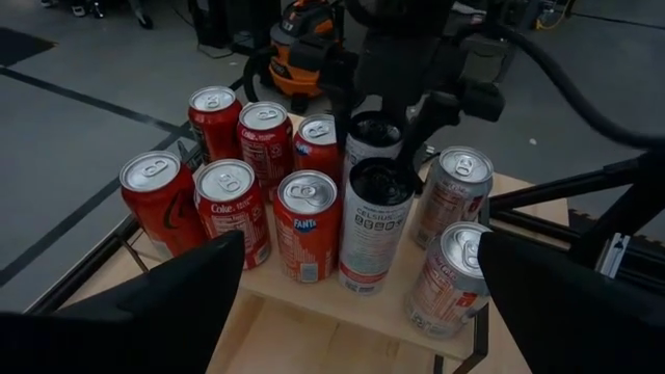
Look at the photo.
How much left-right adjustment before the fingers are lined up with the red can at 230,202? 4.1 inches left or so.
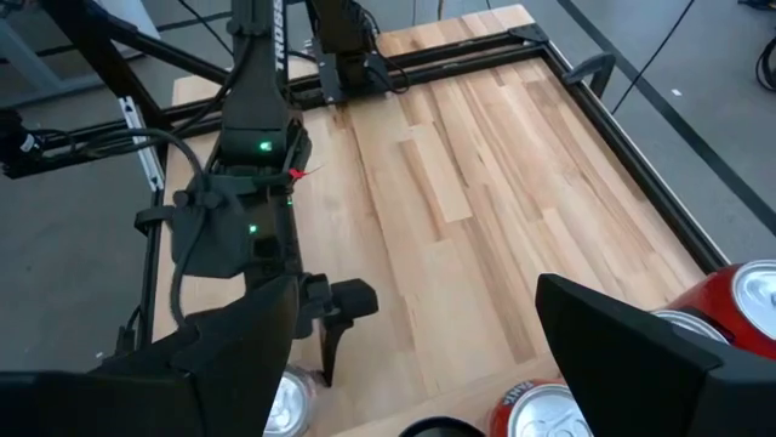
How much left-right adjustment before the fingers are lined up with the red can at 731,301? 7.4 inches right or so.
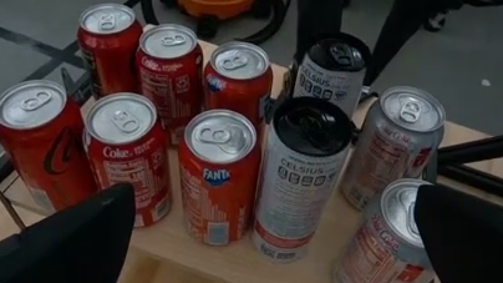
How much left-right adjustment before the fingers are lined up with the silver canned beverage at 402,135? 4.7 inches right or so.
